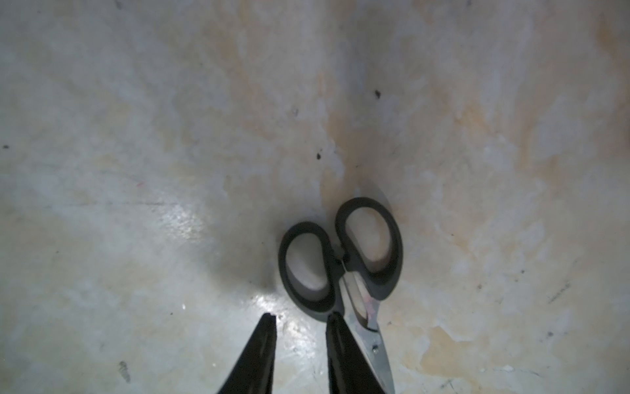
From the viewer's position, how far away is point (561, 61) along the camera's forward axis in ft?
0.337

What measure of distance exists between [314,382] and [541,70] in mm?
185

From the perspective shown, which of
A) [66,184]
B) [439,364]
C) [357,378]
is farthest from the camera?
[439,364]

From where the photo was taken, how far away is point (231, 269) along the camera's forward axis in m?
0.103

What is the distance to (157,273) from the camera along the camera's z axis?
99 mm

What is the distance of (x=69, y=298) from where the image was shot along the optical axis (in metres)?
0.097

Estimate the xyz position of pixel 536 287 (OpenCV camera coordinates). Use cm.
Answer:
(13.4, 4.8, 12.7)

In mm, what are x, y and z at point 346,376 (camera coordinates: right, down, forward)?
(12, 52, 69)

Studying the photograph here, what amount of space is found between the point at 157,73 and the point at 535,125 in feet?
0.562

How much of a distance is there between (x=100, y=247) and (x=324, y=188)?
9.9cm

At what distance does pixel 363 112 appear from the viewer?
0.097 metres

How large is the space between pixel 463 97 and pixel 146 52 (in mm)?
134

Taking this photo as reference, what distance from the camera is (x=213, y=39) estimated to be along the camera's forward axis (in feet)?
0.278

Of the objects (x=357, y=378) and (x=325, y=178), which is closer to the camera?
(x=357, y=378)

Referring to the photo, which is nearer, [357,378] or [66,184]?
[357,378]

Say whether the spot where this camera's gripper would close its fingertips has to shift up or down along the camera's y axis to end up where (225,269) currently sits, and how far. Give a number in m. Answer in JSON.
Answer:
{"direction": "up", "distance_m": 0.019}

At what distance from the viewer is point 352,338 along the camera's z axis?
7.9 cm

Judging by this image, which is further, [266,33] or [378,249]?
[378,249]

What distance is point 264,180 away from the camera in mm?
97

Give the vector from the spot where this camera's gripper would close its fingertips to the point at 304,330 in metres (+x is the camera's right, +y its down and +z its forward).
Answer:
(-0.001, 0.014, 0.019)

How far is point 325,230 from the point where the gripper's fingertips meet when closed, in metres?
0.038

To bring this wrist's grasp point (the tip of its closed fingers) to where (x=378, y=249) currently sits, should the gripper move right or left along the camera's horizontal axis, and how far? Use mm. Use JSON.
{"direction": "right", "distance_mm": 36}

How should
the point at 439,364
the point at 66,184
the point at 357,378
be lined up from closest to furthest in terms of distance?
the point at 357,378 → the point at 66,184 → the point at 439,364

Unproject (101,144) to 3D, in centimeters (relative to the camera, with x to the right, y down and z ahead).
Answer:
(-8.1, -2.0, 8.7)

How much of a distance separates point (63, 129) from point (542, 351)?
27.3 cm

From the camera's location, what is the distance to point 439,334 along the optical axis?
0.410 ft

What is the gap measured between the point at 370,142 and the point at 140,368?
0.150 meters
